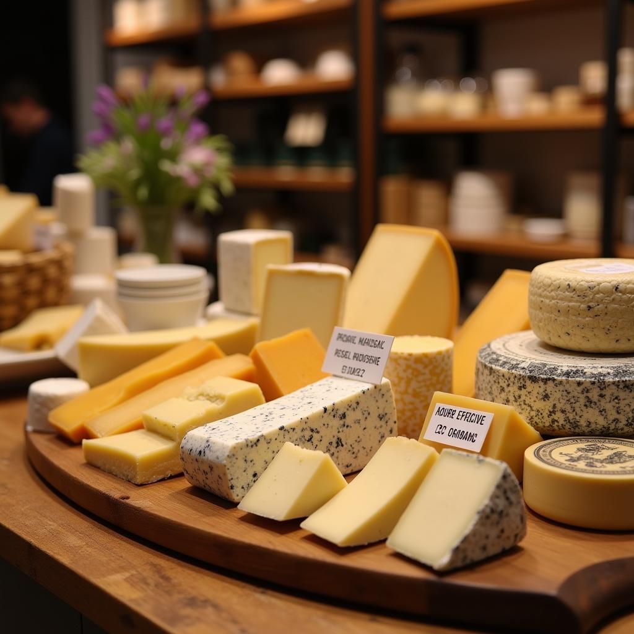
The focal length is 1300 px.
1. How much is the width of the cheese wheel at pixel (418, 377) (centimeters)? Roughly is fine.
Approx. 7 cm.
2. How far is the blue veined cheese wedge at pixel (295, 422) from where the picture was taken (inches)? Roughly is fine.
Approx. 45 in.
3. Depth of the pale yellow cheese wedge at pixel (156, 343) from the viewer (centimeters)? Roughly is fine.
Approx. 141 cm.
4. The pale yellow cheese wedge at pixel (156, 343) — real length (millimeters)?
Approx. 195 mm.
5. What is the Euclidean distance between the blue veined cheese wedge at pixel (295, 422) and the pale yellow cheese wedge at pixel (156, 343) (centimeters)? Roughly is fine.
Approx. 31 cm.
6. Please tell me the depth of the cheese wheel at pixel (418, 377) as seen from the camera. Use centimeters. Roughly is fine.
Approx. 125 cm.
